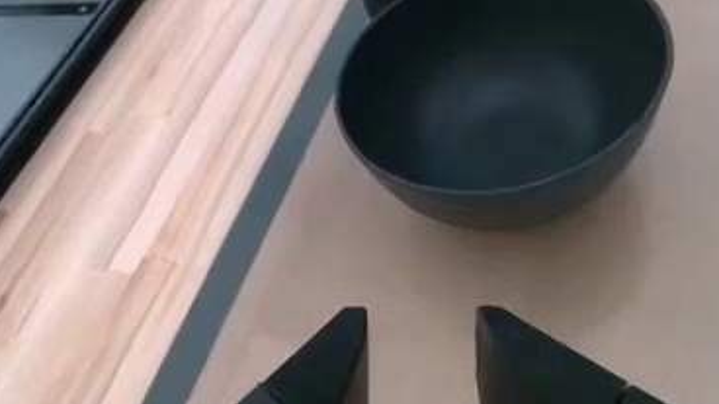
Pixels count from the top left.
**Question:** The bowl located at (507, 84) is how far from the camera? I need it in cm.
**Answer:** Roughly 35.1 cm from the viewpoint.

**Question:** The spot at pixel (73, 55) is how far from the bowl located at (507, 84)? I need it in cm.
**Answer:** My estimate is 36.5 cm.

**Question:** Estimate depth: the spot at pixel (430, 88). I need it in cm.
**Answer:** I'd estimate 35.0 cm.

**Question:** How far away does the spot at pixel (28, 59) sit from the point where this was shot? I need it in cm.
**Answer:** Its depth is about 234.5 cm.

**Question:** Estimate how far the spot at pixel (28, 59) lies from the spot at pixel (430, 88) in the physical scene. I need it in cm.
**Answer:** Just about 239.8 cm.

